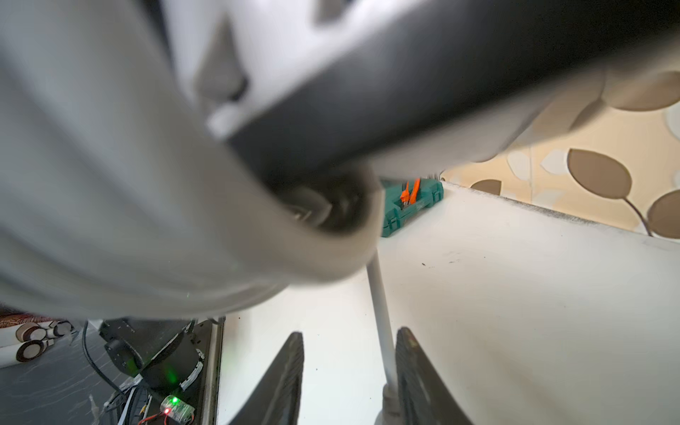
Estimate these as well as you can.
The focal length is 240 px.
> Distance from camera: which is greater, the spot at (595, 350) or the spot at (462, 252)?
In terms of distance to the camera, between the spot at (595, 350) and the spot at (462, 252) the larger belongs to the spot at (462, 252).
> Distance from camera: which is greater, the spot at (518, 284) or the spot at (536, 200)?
In terms of distance to the camera, between the spot at (518, 284) and the spot at (536, 200) the larger belongs to the spot at (536, 200).
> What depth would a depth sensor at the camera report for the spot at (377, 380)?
In camera coordinates, the spot at (377, 380) has a depth of 0.309 m.
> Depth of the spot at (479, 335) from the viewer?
The spot at (479, 335) is at a depth of 0.324 m.
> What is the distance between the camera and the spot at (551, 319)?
The z-distance from the camera to the spot at (551, 319) is 0.317 m.
